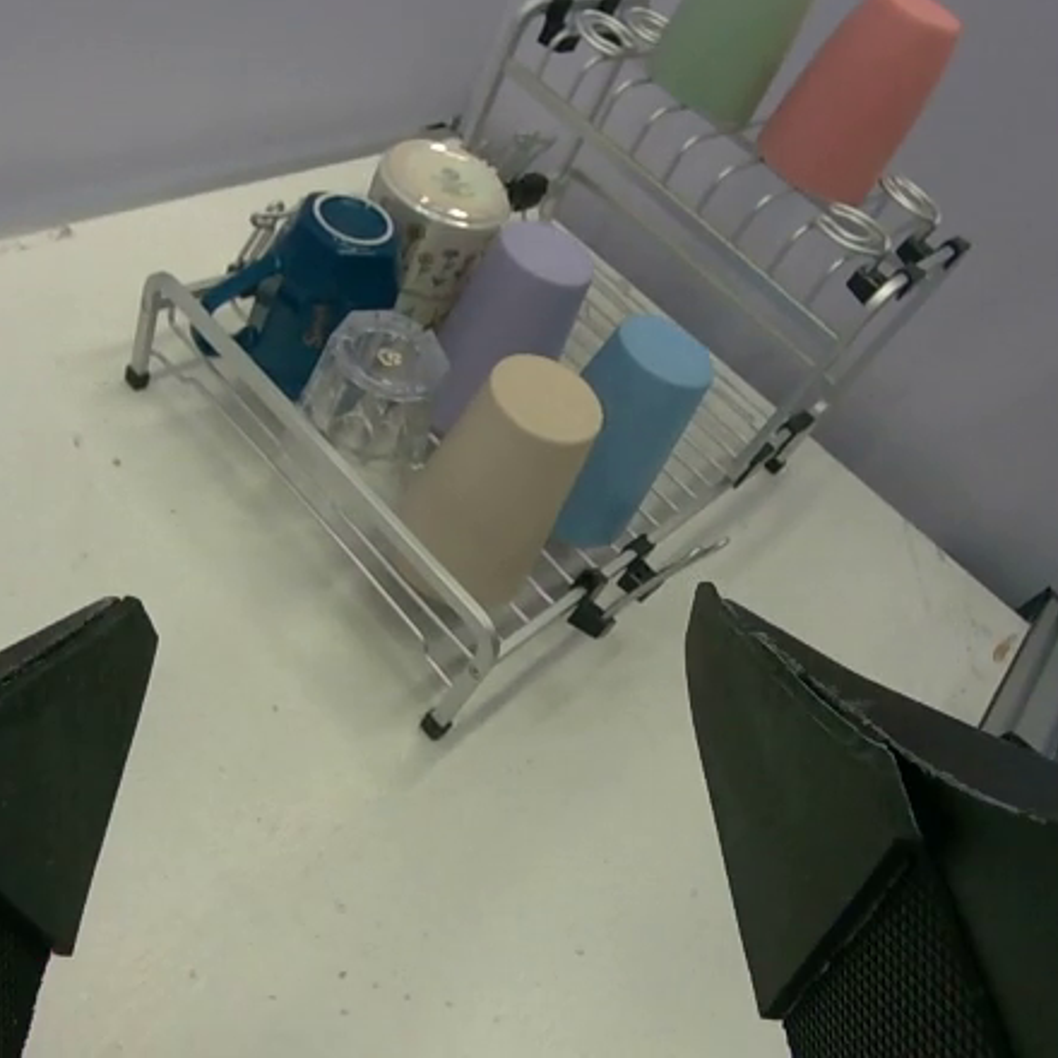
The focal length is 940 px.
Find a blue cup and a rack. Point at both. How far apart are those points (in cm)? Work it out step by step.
Blue cup: at (650, 371), depth ≈ 50.6 cm
Rack: at (597, 126), depth ≈ 62.0 cm
Offset across the image ≈ 17.7 cm
Depth offset = 62.0 - 50.6 = 11.4 cm
Straight-line distance = sqrt(offset across the image^2 + depth offset^2) = sqrt(17.7^2 + 11.4^2) = 21.1 cm
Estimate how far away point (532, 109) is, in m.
0.946
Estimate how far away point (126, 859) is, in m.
0.423
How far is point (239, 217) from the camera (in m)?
0.749
